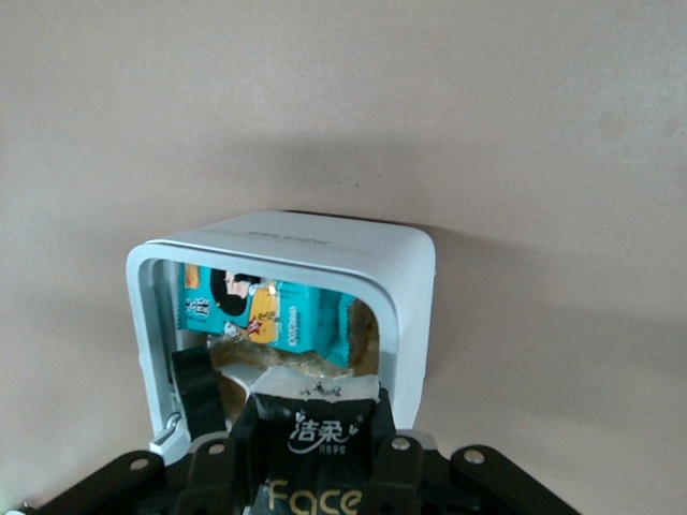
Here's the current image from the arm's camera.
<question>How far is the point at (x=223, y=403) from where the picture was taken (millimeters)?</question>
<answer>Roughly 243 millimeters from the viewpoint.</answer>
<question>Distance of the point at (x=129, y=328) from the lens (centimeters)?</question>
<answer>42.5 centimeters or so.</answer>
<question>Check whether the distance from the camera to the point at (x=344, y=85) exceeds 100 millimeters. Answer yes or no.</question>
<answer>yes</answer>
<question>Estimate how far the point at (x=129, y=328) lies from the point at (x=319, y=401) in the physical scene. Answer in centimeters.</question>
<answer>~36.4 centimeters</answer>
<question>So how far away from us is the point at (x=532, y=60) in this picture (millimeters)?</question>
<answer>The camera is 226 millimeters from the point at (x=532, y=60).</answer>
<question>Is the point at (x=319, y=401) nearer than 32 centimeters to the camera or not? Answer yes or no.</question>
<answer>yes</answer>
